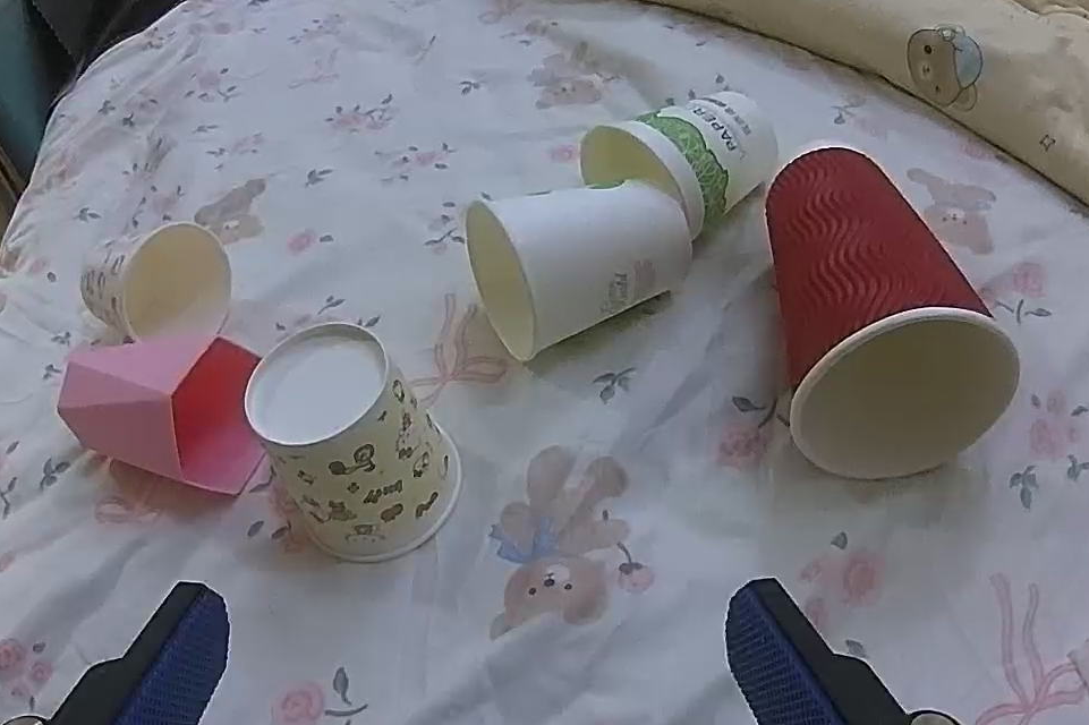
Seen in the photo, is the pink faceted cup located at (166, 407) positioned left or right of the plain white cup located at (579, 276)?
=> Left.
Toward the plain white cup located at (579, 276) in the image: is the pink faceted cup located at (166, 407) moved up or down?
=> Up.
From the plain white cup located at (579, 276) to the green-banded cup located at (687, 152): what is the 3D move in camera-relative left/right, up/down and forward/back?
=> Right 52 mm / up 61 mm / forward 18 mm.
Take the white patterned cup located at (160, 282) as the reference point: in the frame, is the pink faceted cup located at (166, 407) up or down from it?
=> Down.
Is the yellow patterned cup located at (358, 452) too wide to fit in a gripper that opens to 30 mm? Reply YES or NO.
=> YES.
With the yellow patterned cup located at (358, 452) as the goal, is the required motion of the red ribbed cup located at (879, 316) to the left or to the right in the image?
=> Left.
